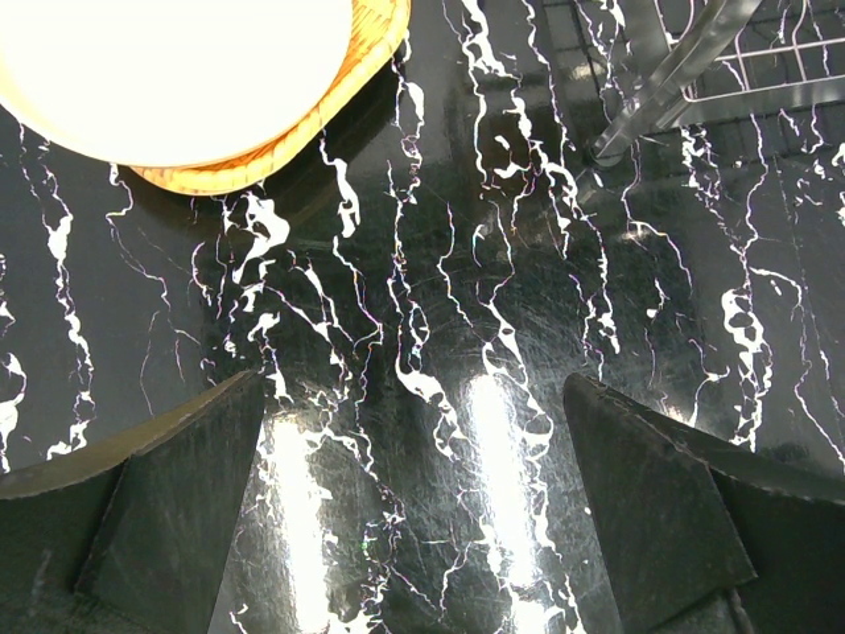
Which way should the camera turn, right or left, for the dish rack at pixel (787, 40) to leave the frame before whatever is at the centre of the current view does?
left

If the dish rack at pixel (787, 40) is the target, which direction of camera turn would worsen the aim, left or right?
left

